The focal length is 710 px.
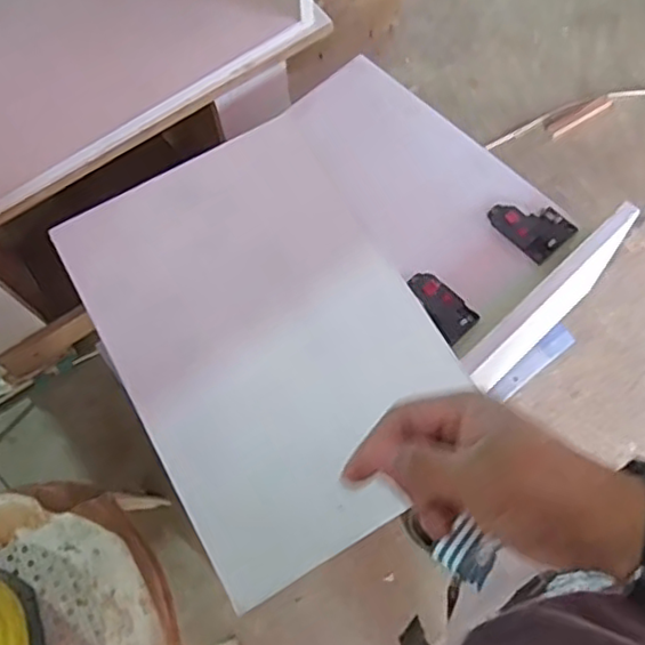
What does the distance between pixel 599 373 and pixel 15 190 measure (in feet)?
3.181

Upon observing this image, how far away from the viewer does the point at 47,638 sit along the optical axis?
2.411ft

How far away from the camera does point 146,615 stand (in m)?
0.746

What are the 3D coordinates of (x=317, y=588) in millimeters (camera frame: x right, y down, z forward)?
(-6, 413, 1142)

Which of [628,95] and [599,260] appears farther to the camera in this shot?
[628,95]

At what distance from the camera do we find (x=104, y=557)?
75.8 centimetres

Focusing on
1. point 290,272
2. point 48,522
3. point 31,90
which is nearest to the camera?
point 290,272

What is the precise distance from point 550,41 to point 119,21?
1019mm

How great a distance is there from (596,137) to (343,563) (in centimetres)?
94.2

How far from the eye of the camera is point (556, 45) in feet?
4.905

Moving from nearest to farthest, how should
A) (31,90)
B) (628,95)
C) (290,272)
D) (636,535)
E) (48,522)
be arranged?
(636,535)
(290,272)
(48,522)
(31,90)
(628,95)

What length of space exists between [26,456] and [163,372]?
82.0cm

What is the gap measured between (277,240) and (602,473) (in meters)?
0.288

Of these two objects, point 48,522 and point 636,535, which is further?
point 48,522

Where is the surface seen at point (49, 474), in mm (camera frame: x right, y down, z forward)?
(-449, 248, 1200)

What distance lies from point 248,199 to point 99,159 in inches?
16.19

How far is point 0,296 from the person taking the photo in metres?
1.036

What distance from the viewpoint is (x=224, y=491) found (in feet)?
1.627

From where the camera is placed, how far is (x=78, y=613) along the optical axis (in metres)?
0.744

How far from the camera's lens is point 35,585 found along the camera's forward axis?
2.446 feet

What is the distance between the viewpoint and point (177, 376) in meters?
0.506

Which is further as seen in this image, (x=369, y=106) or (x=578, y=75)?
(x=578, y=75)

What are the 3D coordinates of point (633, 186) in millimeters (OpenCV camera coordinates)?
(611, -268, 1362)
